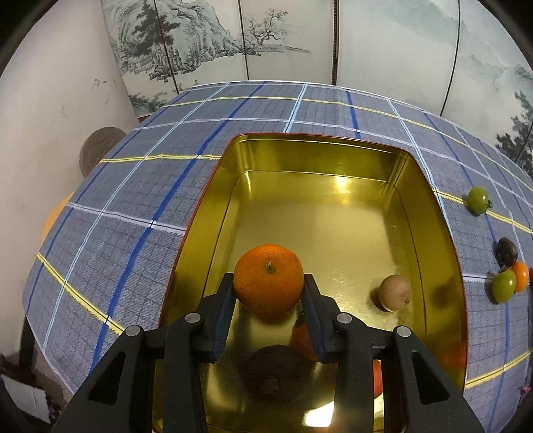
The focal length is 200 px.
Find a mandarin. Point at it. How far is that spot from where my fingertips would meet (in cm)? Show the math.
Where the fingertips would meet: pixel (266, 278), depth ≈ 13.1 cm
Mandarin: pixel (268, 279), depth ≈ 9.9 cm
Ahead = object depth − fingertip depth = 9.9 − 13.1 = -3.2 cm
Right of the fingertips ≈ 0.1 cm
Down from the fingertips ≈ -0.8 cm
Total distance = √(ahead² + right² + down²) = √((-3.2)² + 0.1² + (-0.8)²) = 3.3 cm
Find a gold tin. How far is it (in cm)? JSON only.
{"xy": [320, 157], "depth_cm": 18.8}
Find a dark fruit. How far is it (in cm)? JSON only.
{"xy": [273, 368], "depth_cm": 8.9}
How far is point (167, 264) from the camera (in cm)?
16.2
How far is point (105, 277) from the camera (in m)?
0.155
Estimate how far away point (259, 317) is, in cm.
13.2
